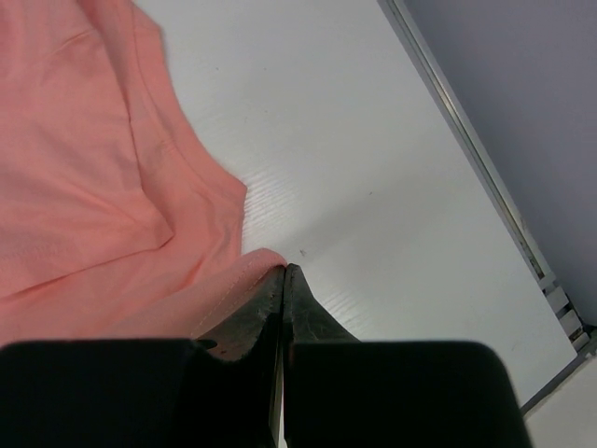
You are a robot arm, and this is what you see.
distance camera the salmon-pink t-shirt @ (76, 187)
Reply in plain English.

The depth of the salmon-pink t-shirt @ (76, 187) is 27.4 centimetres.

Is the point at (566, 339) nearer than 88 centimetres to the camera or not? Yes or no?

Yes

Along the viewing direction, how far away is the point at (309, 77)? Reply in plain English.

The distance from the camera to the point at (309, 77) is 33.8 centimetres.

